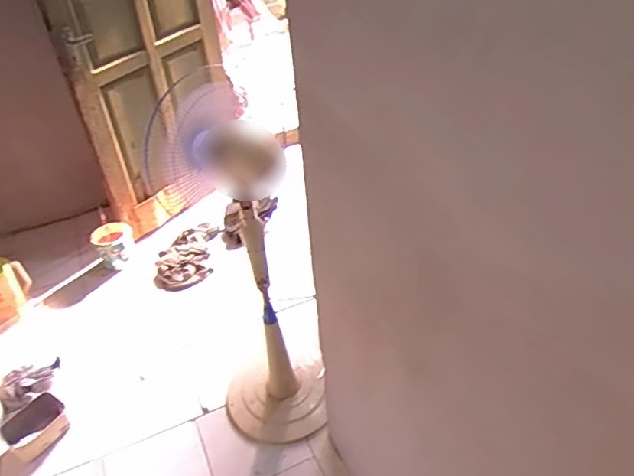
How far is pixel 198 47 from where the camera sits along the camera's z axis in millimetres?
2478

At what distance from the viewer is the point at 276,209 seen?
2.620 metres

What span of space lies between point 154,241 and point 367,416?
5.191 feet

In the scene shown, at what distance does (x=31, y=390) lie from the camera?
75.57 inches

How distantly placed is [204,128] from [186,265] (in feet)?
4.167

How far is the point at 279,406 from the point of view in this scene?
69.11 inches

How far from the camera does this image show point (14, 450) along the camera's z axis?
68.46 inches

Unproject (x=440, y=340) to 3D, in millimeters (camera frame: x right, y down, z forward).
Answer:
(260, 217, 1110)

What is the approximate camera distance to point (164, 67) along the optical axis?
93.03 inches

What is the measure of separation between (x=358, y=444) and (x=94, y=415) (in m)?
0.968

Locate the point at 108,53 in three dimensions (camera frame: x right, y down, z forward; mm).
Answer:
(-863, -763, 2174)

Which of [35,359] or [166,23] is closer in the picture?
[35,359]

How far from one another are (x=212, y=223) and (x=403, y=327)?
1680mm

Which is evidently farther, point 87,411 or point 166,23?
point 166,23

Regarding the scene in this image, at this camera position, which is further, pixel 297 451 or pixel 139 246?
pixel 139 246

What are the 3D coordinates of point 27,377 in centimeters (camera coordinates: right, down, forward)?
(-108.0, 52.0, 195.9)

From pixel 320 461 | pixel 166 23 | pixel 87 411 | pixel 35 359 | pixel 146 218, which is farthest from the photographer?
pixel 146 218

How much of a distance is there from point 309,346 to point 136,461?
2.535 ft

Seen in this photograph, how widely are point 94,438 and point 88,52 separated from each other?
58.71 inches

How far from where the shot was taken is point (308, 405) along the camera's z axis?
1744 mm

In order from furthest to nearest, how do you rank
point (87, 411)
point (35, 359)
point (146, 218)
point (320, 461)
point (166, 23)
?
1. point (146, 218)
2. point (166, 23)
3. point (35, 359)
4. point (87, 411)
5. point (320, 461)

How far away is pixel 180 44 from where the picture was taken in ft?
7.873

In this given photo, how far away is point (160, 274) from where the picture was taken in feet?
8.034
